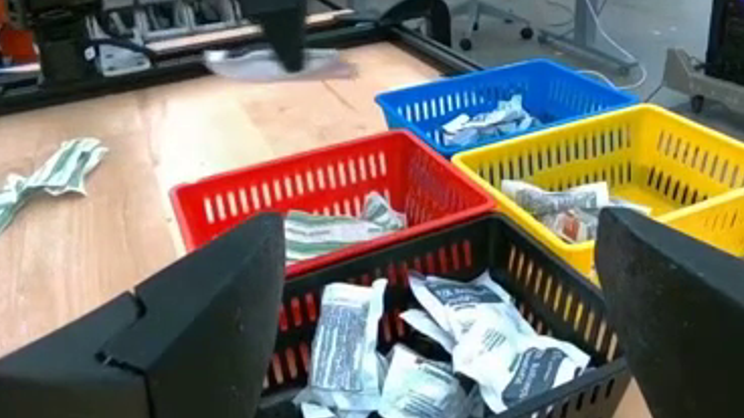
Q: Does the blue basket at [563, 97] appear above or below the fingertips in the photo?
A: above
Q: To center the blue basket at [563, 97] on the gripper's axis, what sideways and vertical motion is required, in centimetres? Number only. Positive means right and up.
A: [13.3, -10.1]
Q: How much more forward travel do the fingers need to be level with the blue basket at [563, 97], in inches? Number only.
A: 15.1
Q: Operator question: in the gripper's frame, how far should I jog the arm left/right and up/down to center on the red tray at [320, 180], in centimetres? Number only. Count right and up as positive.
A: [-4.4, -12.0]
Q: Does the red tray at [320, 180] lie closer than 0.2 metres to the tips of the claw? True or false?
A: false
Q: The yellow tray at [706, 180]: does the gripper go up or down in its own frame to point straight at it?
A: down
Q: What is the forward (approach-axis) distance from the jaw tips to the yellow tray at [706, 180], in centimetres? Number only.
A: 25.7
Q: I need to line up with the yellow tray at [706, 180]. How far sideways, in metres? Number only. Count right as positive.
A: 0.186
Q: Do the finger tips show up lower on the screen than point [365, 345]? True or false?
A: false
